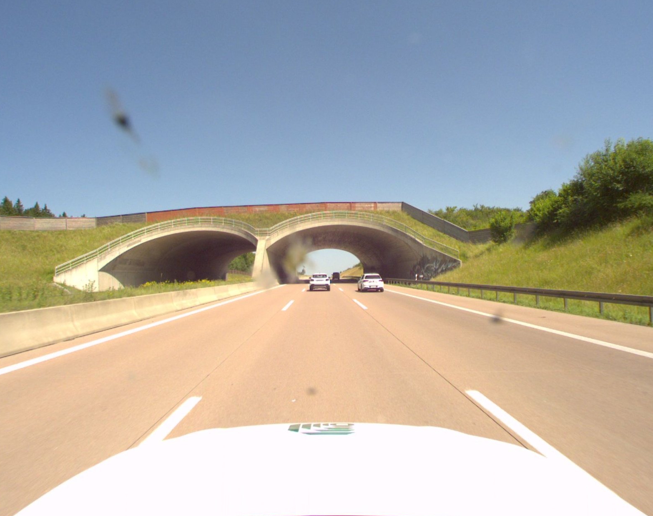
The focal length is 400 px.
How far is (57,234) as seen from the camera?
57172mm

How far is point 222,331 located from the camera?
10.8 m

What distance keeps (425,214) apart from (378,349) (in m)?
53.5

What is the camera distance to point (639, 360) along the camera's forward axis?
693cm

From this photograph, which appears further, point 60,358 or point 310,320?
point 310,320

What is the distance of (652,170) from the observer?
1007 inches

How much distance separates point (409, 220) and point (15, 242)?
177ft

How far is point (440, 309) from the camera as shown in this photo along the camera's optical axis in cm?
1652

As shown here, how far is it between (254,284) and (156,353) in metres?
31.2

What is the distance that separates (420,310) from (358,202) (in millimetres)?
48406

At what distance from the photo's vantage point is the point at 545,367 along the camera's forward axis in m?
6.36

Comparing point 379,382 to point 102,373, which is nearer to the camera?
point 379,382

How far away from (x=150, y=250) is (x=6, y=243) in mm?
17595

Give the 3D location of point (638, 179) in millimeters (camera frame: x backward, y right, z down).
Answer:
(-26625, 19911, -4925)

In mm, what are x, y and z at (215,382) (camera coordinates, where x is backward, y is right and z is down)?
(-5680, -1599, 1758)

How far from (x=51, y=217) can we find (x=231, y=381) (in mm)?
66268

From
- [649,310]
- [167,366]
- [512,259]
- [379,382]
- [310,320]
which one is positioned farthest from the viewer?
[512,259]

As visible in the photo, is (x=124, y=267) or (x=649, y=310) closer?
(x=649, y=310)

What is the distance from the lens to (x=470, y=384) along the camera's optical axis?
18.1ft

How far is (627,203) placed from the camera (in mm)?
25859

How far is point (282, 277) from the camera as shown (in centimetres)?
7510

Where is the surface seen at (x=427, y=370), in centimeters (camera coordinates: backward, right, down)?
(-625, 155, 172)

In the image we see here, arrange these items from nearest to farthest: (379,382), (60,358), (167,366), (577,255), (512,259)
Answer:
(379,382) < (167,366) < (60,358) < (577,255) < (512,259)
